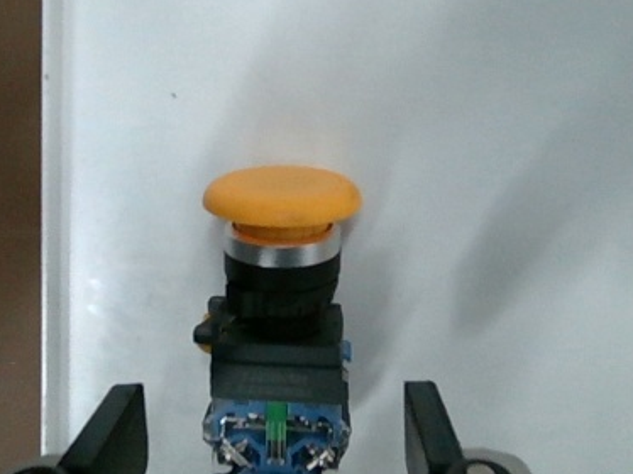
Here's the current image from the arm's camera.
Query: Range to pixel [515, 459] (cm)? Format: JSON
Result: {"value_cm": 19.1}
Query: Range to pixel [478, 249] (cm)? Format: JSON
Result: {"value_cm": 19.0}
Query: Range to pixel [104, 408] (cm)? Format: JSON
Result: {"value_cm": 14.7}
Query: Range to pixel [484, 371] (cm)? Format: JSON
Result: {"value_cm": 20.2}
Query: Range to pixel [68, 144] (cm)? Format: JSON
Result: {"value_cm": 18.5}
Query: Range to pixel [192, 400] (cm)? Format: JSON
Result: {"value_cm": 20.8}
